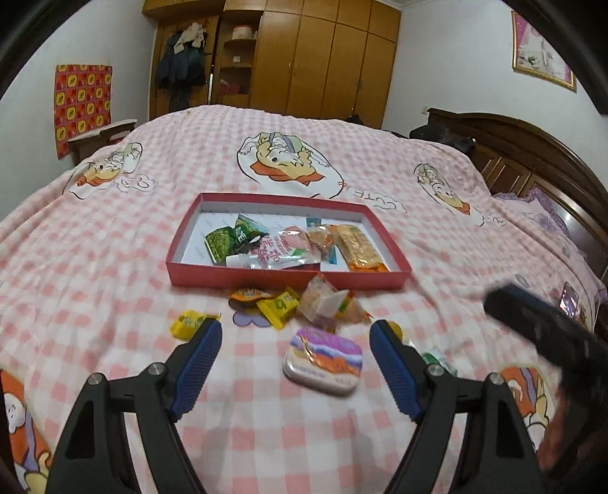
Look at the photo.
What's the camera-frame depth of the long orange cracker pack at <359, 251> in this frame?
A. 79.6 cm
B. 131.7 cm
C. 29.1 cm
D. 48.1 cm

C. 29.1 cm

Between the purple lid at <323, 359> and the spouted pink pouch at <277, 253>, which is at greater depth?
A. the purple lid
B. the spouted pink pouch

B. the spouted pink pouch

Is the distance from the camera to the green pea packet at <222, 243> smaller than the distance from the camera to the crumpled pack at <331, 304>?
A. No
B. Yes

A. No

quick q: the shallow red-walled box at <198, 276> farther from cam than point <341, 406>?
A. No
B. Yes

B. Yes

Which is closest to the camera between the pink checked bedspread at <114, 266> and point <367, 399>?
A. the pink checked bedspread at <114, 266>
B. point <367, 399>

B. point <367, 399>

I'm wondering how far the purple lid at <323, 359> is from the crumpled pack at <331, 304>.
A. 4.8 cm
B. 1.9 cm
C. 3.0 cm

A. 4.8 cm

